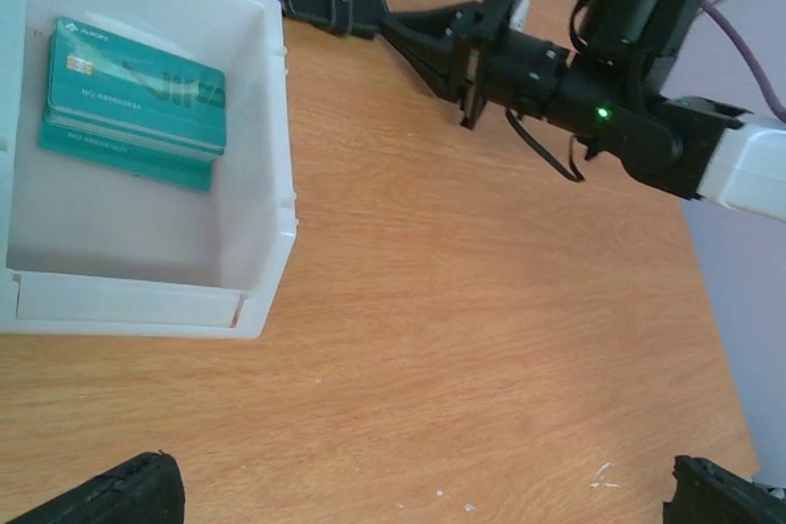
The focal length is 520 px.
the teal-green credit card near (x=110, y=80) depth along approach from the fingertips (centimetres) ... 22
the teal-green credit card near (x=110, y=80) left/right from fingers (centimetres; use signs: + is left) ... 17
